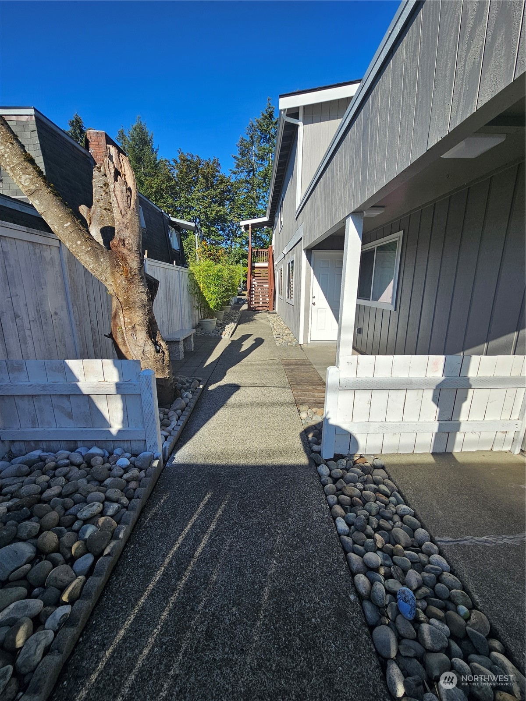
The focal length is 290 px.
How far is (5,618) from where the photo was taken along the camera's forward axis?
1201 mm

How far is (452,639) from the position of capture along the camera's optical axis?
3.97 ft

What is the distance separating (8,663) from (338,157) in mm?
4404

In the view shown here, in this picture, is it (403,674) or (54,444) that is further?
(54,444)

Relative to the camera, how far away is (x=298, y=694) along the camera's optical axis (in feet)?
3.42

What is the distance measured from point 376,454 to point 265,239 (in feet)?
84.7

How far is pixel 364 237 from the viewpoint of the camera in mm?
5703

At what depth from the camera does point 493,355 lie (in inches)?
93.4

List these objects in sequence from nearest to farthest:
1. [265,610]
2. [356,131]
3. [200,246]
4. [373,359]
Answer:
[265,610] < [373,359] < [356,131] < [200,246]

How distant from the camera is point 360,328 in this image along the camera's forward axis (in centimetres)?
576

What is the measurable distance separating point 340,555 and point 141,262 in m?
2.84

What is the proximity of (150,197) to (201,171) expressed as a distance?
198 inches

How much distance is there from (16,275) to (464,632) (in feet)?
13.1

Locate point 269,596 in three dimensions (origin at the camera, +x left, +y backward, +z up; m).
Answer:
(-0.03, -1.38, -1.18)

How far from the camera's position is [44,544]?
153cm

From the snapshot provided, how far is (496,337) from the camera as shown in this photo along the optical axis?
260 cm

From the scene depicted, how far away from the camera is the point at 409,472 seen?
2.26 meters

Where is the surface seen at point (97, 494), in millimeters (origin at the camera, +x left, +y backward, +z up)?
(1096, -1902, -954)

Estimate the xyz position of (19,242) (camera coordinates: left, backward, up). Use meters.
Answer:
(2.31, -2.74, 1.03)

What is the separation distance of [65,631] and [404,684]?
134cm

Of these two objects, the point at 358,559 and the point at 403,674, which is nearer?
the point at 403,674

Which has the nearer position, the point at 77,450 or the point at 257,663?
the point at 257,663

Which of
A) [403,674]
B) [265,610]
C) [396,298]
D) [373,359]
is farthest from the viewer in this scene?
[396,298]
